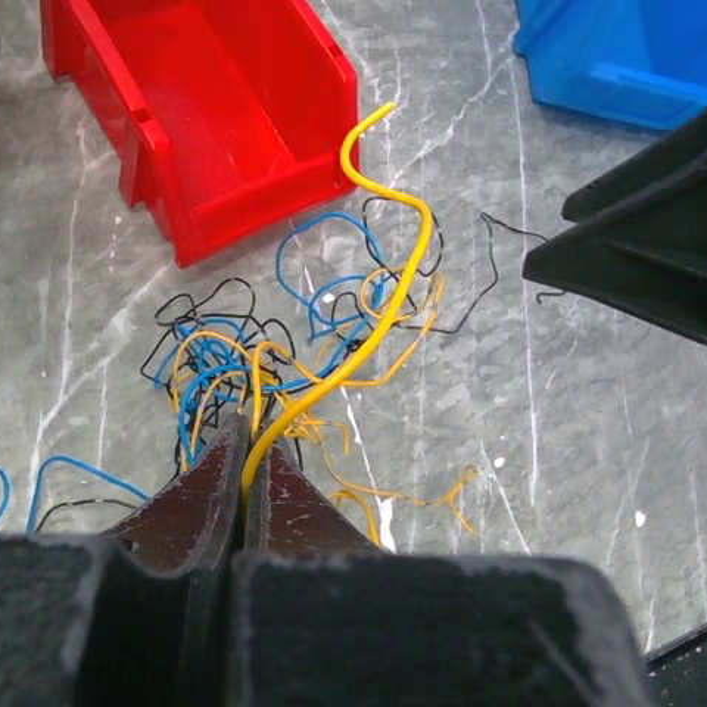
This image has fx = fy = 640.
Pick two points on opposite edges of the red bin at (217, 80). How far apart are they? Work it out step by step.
Actual size: about 13.0 cm
Edge pixels: (108, 136), (330, 35)
Size in the image = sqrt((330 - 108)^2 + (136 - 35)^2) = 244 px
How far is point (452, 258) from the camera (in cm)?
41.5
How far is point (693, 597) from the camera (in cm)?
39.8
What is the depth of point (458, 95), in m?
0.457
